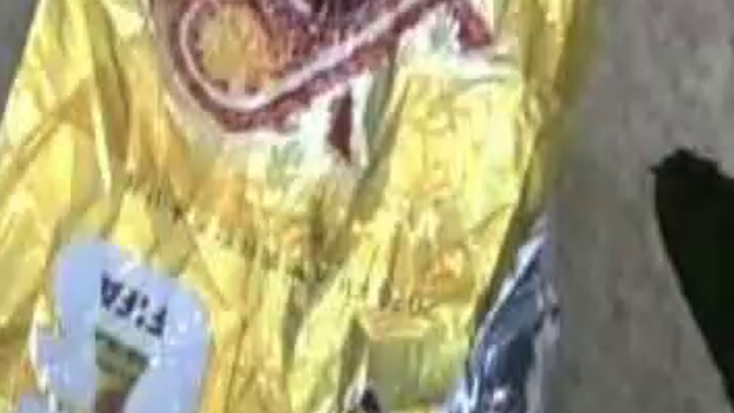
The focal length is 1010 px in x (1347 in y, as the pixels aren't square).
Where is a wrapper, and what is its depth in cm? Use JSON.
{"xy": [231, 378], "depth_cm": 11.3}
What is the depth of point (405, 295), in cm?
11.9
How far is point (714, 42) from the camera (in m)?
0.139
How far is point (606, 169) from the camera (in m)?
0.134
